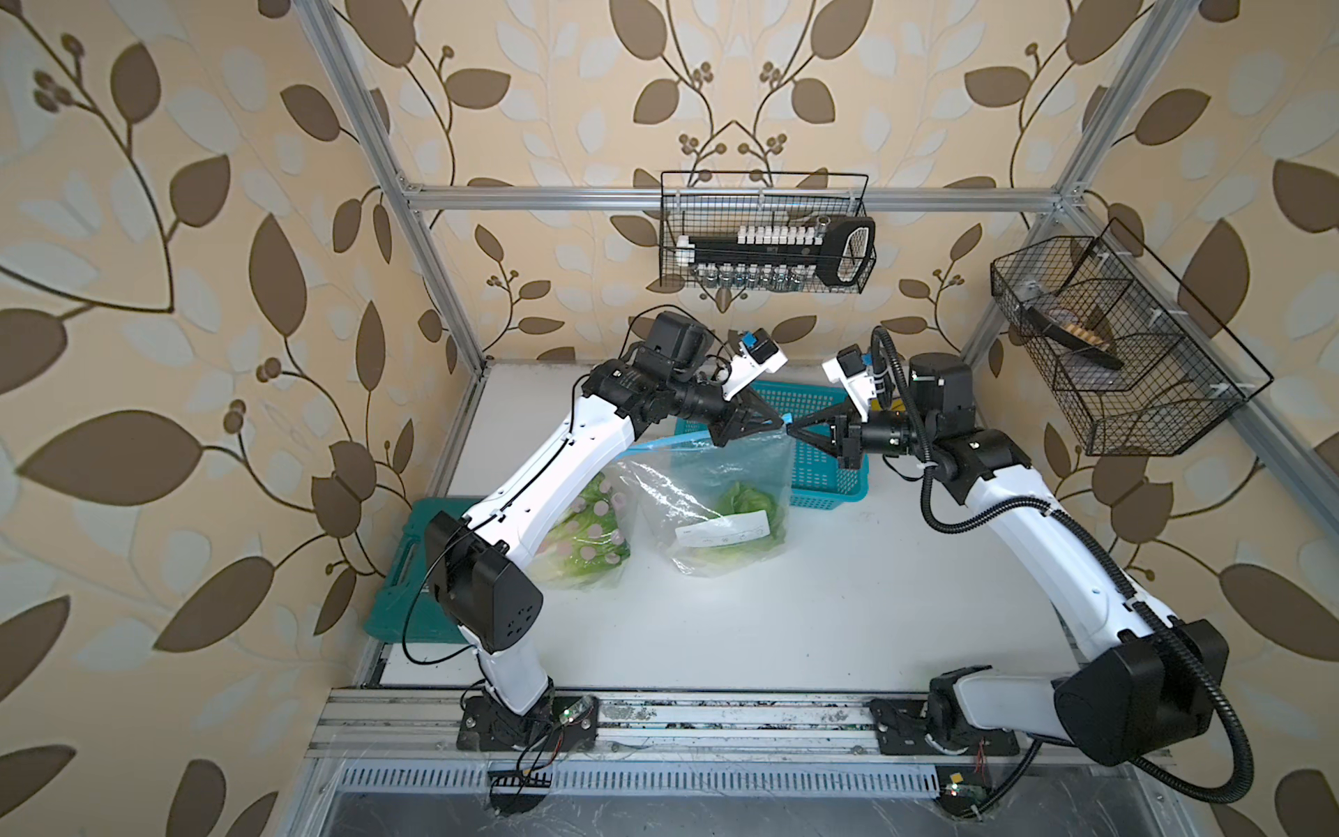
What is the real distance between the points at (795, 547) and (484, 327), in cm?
85.2
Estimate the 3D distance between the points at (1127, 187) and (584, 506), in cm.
109.1
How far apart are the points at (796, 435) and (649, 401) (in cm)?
25.0
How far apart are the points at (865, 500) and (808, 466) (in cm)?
16.9
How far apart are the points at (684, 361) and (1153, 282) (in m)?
0.719
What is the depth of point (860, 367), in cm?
63.1
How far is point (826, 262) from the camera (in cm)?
86.6
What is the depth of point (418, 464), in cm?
103.2
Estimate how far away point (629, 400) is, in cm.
53.5
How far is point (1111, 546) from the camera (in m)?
0.842
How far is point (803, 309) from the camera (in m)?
1.147
